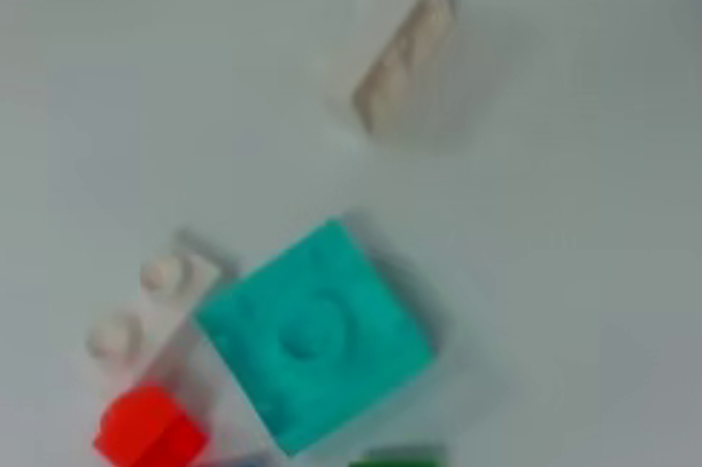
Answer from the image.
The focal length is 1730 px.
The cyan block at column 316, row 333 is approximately 3.3 cm in width.
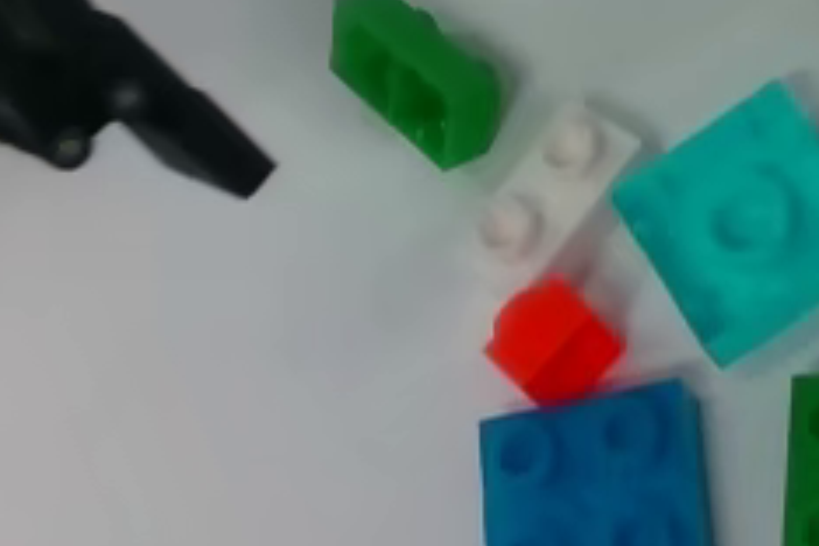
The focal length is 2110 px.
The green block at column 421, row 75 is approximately 1.8 cm in width.
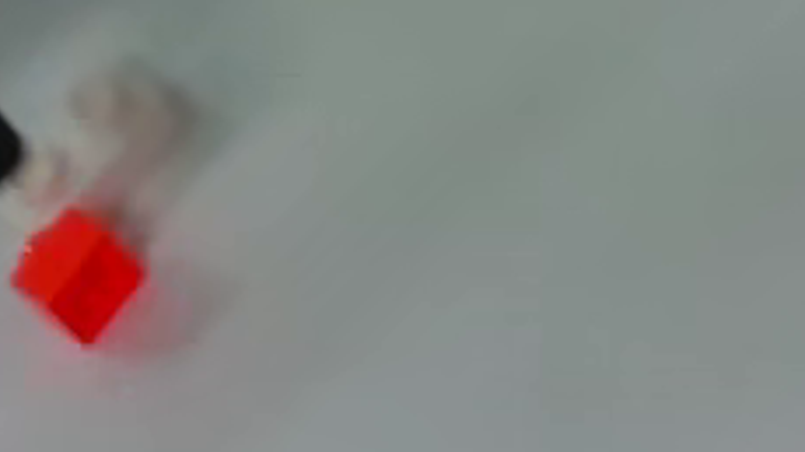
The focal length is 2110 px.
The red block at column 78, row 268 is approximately 1.8 cm in width.
